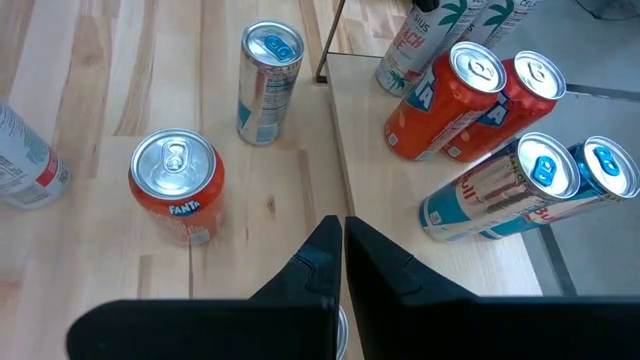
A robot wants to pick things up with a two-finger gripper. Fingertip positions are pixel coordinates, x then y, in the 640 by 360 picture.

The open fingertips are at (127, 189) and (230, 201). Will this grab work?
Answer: Yes

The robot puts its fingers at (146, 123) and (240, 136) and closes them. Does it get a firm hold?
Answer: No

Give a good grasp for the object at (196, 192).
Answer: [[119, 202], [236, 170]]

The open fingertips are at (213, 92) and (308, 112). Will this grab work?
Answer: No

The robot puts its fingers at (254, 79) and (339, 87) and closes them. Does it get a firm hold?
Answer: No

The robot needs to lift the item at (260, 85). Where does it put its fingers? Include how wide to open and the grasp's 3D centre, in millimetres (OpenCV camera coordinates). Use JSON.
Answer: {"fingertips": [[228, 59], [308, 77]], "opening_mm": 73, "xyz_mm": [-44, -98, 297]}

